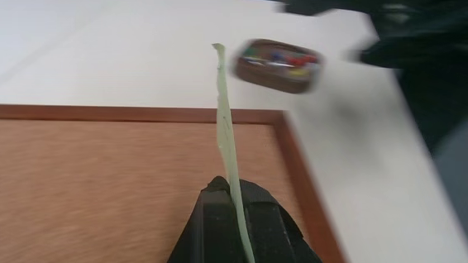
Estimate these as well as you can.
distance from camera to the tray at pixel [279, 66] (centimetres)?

33.5 cm

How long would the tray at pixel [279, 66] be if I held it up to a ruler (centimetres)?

8.7 cm

